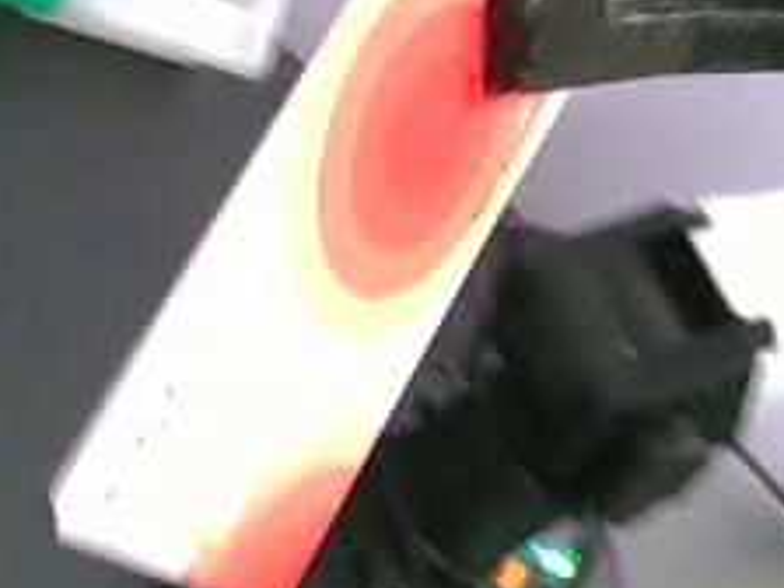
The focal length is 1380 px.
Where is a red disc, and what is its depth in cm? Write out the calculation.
Position in the image: (421, 145)
Opposite edges: (346, 285), (485, 7)
Size in pixels = sqrt((485 - 346)**2 + (285 - 7)**2) = 311 px
Physical size ~ 3.6 cm
Distance = focal length * physical size / size in pixels = 1380 * 3.6 / 311 = 16.0 cm
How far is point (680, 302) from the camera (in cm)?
44.1
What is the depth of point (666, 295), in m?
0.443
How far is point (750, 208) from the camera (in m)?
0.457
